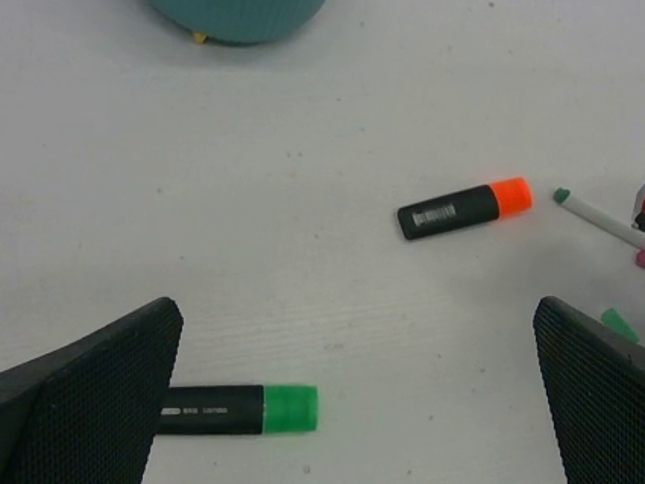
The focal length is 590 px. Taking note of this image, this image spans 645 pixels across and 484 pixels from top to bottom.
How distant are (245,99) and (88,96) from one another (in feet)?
0.318

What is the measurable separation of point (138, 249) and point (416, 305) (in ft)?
0.590

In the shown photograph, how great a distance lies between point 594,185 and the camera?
18.53 inches

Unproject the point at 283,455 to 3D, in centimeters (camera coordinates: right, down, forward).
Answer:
(-2.2, 12.5, 35.0)

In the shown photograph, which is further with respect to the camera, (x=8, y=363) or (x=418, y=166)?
(x=418, y=166)

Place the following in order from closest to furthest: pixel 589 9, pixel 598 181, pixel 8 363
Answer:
pixel 8 363
pixel 598 181
pixel 589 9

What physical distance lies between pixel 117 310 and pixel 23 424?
27.0 cm

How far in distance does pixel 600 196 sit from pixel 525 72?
0.123 metres

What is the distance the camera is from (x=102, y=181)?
370 mm

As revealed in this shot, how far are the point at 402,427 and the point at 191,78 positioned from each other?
267 mm

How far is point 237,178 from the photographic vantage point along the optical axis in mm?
392

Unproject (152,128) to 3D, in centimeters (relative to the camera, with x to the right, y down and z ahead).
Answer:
(-10.7, -7.2, 38.7)

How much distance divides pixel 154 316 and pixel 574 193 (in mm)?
410

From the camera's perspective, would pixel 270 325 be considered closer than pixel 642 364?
No

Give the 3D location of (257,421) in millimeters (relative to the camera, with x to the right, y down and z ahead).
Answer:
(-36, 100, 337)

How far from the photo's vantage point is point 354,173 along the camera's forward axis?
416mm

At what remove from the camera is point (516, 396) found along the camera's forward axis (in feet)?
1.304

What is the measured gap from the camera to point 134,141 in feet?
1.253

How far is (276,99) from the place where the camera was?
0.416m

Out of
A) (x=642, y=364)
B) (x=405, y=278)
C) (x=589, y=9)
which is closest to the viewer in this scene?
(x=642, y=364)

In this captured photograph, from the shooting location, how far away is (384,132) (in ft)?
1.416

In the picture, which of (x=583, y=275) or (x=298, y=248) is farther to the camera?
(x=583, y=275)

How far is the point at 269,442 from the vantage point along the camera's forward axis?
1.147ft
